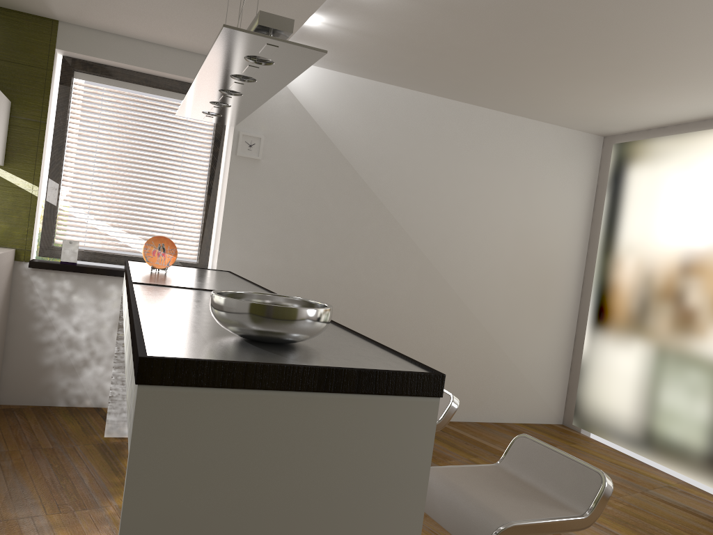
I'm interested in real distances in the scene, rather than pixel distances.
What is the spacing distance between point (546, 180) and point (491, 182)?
1.89ft

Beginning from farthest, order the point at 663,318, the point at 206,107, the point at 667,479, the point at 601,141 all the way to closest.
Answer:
the point at 601,141 > the point at 663,318 > the point at 667,479 > the point at 206,107

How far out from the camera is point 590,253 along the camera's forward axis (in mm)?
5802

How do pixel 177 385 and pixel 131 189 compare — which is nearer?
pixel 177 385

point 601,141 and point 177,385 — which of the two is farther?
point 601,141

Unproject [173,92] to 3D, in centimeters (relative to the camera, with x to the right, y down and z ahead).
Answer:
(-139, -133, 469)

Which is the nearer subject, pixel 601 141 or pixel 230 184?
pixel 230 184

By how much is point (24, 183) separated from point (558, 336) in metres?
4.62

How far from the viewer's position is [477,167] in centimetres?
535

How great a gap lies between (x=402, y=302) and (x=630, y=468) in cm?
218

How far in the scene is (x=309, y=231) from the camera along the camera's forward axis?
4857 mm

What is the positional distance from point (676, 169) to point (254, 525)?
4.83 m

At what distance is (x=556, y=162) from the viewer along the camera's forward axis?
5.65 meters

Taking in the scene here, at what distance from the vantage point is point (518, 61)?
4.05 m

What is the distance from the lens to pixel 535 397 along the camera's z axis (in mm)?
5758

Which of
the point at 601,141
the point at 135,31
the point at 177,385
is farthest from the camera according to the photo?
the point at 601,141

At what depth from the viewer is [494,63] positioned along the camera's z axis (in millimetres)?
4143

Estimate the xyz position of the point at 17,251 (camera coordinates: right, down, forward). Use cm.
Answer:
(-232, -11, 424)

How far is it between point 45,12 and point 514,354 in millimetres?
4561

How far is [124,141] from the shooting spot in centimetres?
461

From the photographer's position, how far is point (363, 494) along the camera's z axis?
1353 millimetres

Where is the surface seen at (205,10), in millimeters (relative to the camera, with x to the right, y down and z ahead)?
(-889, -1513, 3642)

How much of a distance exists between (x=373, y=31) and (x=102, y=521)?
3.10 m
